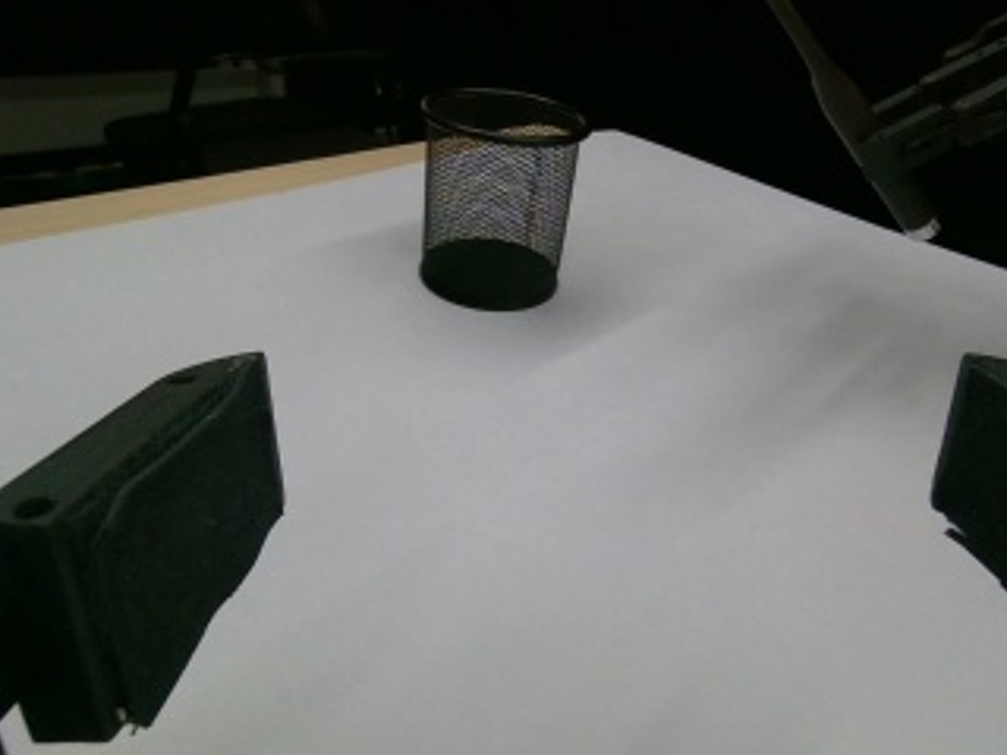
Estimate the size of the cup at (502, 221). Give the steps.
Actual size ~ 12.7 cm
Opposite edges: (501, 310), (505, 93)
Apparent size = sqrt((505 - 501)**2 + (310 - 93)**2) = 217 px
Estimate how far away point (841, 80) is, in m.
0.33
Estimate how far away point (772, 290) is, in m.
0.47
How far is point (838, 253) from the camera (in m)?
0.54
